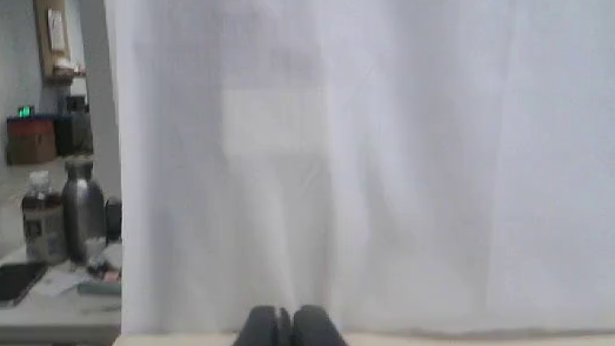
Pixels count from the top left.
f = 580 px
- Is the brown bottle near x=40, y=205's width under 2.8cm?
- No.
